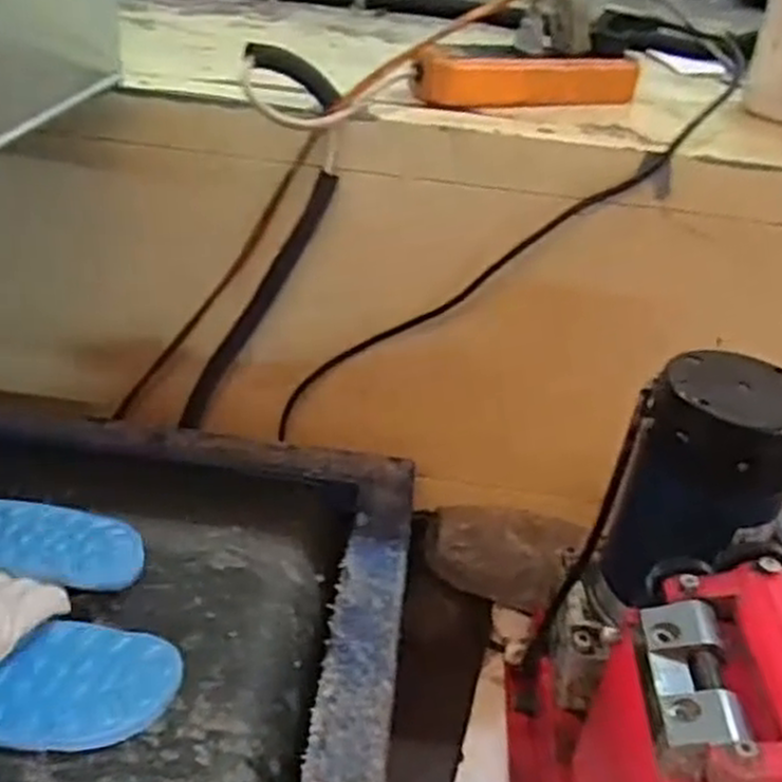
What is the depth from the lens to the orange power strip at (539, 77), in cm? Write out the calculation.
Edge pixels: (413, 77), (638, 77)
Real span across the view ~ 17.1 cm
Apparent span = 638 - 413 = 225 px
Focal length ~ 820 px
Depth = focal length * real span / apparent span = 820 * 17.1 / 225 = 62.3 cm
